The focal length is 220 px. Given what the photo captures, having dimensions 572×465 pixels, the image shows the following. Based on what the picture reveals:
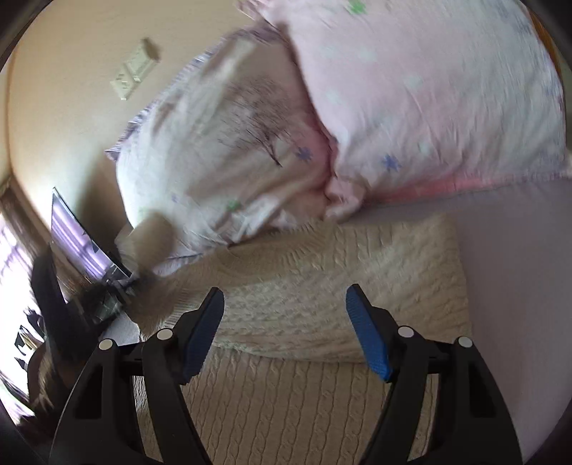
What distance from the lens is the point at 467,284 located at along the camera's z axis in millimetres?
156

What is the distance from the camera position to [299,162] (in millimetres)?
299

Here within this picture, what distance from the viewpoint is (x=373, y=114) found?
8.07 inches

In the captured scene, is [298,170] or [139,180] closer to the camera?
[298,170]

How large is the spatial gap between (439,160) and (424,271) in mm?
135

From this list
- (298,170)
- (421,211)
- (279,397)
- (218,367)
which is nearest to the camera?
(279,397)

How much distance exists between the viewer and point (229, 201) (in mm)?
329

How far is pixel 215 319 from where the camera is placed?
9.7cm

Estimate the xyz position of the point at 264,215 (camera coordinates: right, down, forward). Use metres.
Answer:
(-0.032, -0.031, 0.325)

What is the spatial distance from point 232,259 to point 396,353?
0.319 metres

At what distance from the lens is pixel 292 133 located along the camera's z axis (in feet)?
0.926

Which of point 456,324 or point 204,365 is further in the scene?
point 204,365

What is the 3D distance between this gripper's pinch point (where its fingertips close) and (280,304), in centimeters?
12.4

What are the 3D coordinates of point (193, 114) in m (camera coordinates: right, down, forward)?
(-0.139, -0.183, 0.273)

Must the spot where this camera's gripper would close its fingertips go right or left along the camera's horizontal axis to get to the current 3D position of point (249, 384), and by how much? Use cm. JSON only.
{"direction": "left", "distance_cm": 3.8}

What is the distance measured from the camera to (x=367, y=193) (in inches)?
11.15

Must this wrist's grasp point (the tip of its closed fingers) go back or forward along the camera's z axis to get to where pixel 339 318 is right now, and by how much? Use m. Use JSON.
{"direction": "forward", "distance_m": 0.068}

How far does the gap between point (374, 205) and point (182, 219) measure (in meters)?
0.324

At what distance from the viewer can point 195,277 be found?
373 millimetres

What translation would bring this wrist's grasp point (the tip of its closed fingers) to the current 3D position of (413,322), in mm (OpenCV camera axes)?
(107, 36, 24)

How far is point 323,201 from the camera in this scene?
0.321 meters

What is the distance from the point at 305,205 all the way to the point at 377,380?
0.794 ft

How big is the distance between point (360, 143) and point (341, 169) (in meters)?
0.053

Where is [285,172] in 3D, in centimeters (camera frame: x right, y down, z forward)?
(-0.2, -9.1, 30.3)

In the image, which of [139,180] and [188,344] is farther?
[139,180]

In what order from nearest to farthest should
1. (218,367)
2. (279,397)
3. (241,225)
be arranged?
1. (279,397)
2. (218,367)
3. (241,225)

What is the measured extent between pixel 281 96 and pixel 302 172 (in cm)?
11.5
